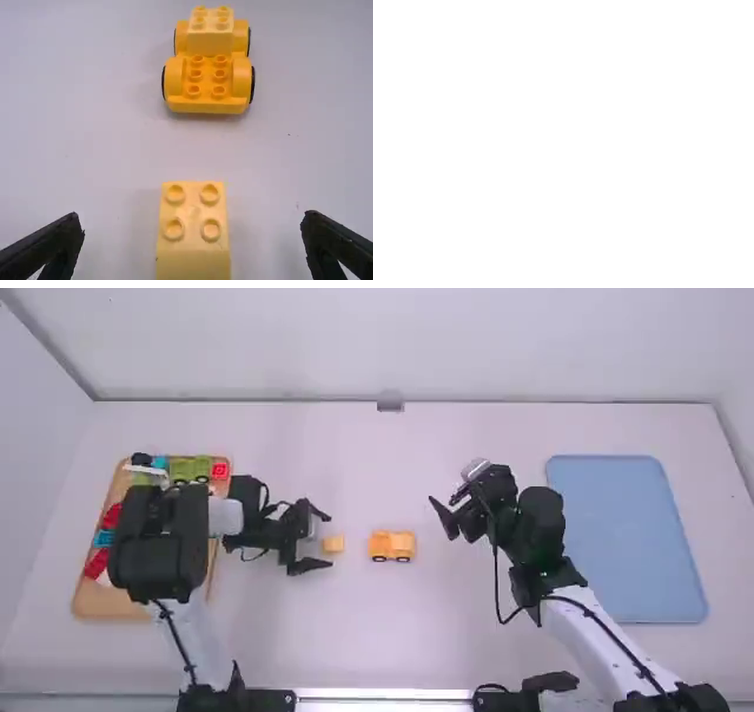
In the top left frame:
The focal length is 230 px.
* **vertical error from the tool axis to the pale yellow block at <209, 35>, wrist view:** 70 millimetres up
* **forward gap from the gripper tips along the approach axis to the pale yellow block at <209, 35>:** 104 millimetres
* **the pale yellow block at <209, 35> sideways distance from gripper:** 12 millimetres right
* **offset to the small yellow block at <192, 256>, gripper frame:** 0 millimetres left, 11 millimetres down, 7 millimetres back
